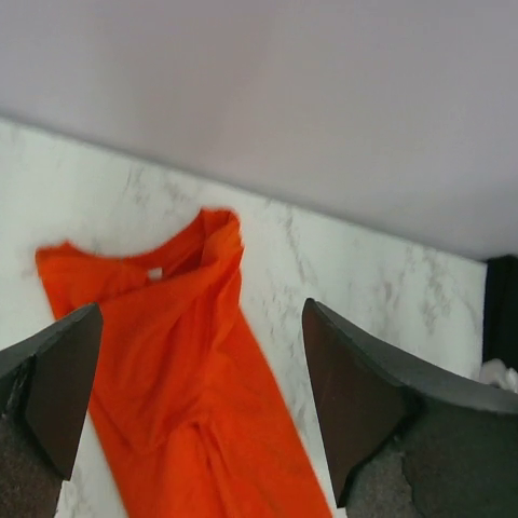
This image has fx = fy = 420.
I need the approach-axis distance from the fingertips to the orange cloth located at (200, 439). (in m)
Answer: Approximately 0.057 m.
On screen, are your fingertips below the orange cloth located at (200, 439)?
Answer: No.
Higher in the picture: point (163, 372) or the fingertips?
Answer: The fingertips.
